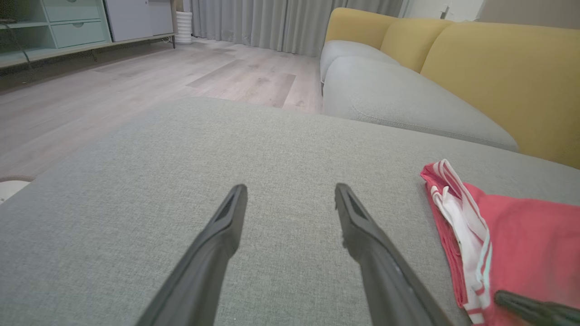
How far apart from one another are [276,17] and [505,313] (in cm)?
382.9

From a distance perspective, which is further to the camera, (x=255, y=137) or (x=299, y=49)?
(x=299, y=49)

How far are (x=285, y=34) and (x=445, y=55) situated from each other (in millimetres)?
2668

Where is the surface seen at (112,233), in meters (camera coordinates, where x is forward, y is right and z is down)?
(0.191, -0.157, 0.054)

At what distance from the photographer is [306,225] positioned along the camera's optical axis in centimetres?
21.8

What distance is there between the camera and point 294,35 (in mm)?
3261

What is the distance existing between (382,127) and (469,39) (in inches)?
41.29

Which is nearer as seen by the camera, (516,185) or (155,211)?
(155,211)

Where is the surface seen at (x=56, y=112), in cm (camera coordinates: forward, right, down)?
(103.8, -115.5, -29.7)

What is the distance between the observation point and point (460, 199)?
230mm

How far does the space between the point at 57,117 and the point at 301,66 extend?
231.3cm

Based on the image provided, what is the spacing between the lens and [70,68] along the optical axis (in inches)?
61.59

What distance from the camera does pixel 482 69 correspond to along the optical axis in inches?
35.62

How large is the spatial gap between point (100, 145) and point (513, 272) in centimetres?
48.3

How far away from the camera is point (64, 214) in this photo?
0.201 metres

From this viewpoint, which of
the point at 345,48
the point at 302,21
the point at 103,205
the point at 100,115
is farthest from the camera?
the point at 302,21

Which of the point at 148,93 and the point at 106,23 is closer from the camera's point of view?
the point at 148,93

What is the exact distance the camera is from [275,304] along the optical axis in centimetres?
16.6

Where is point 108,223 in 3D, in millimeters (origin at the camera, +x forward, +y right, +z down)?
(198, -166, 47)

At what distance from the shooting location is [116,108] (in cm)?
114.8

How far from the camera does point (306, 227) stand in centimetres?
21.6

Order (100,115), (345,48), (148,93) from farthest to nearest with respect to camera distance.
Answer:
(345,48)
(148,93)
(100,115)

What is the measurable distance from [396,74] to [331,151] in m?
0.976
